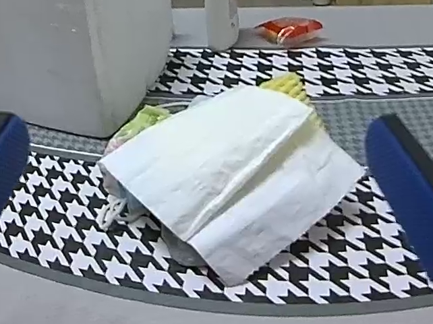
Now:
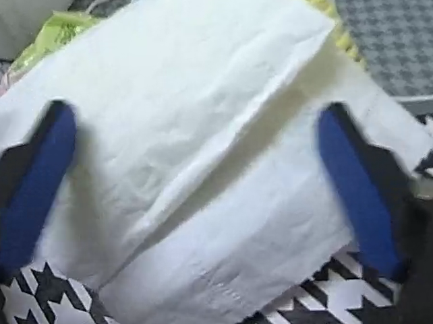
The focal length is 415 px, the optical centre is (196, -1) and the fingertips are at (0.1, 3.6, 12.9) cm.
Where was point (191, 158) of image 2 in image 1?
[242, 168]
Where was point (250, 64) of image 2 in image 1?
[273, 126]
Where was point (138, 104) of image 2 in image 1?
[215, 144]
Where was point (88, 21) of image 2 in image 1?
[166, 113]
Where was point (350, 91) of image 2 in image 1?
[319, 146]
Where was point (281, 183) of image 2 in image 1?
[285, 184]
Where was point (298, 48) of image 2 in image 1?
[294, 120]
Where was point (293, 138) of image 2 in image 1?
[290, 163]
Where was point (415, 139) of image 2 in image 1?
[355, 170]
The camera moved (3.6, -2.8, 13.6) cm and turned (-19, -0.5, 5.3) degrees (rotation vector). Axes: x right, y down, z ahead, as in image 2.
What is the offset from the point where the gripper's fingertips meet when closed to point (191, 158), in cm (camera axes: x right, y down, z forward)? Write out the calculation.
In image 1: (242, 168)
Lens distortion: too large to triangulate
Depth by eye ≈ 11.1 cm
Right of the camera ≈ -0.1 cm
Down from the camera ≈ 4.5 cm
From the fingertips = (right, down, depth) - fingertips = (-0.1, 4.5, 11.1) - (0.1, 3.6, 12.9) = (-0.2, 0.9, -1.8) cm
Between the fingers? yes
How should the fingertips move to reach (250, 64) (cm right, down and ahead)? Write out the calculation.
In image 1: (273, 126)
Lens distortion: too large to triangulate
Depth by eye ≈ 11.8 cm
Right of the camera = (x - centre x) × depth / focal length = (250 - 196) × 11.8 / 415 = 1.5 cm
Down from the camera = (y - centre y) × depth / focal length = (64 - (-1)) × 11.8 / 415 = 1.8 cm
From the fingertips = (right, down, depth) - fingertips = (1.5, 1.8, 11.8) - (0.1, 3.6, 12.9) = (1.4, -1.8, -1.1) cm
Between the fingers? no
